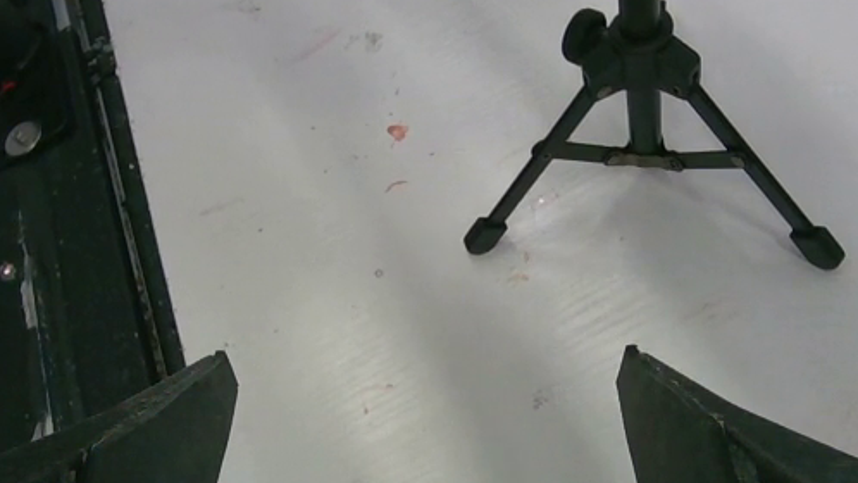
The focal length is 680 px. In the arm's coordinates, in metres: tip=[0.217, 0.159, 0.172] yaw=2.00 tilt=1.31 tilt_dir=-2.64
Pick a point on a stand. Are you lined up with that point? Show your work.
Stand: pixel (633, 54)
Where the gripper would land if it went straight down: (537, 475)
Offset right in the picture ~ 0.059 m
Offset up in the picture ~ 0.128 m
Picture right, in the arm's axes = (cos(yaw), sin(yaw)) = (cos(2.00), sin(2.00)) = (-0.416, 0.909)
Picture up, in the arm's axes = (-sin(yaw), cos(yaw)) = (-0.909, -0.416)
Move = offset right * picture right + offset up * picture up = 0.059 * (-0.416, 0.909) + 0.128 * (-0.909, -0.416) = (-0.141, 0.000) m
Target = tip + move = (0.217, 0.159) + (-0.141, 0.000) = (0.076, 0.159) m
Distance to move = sqrt((-0.141)**2 + 0.000**2) = 0.141 m
Lined up (within 0.02 m)? 0.141 >= 0.02, so no
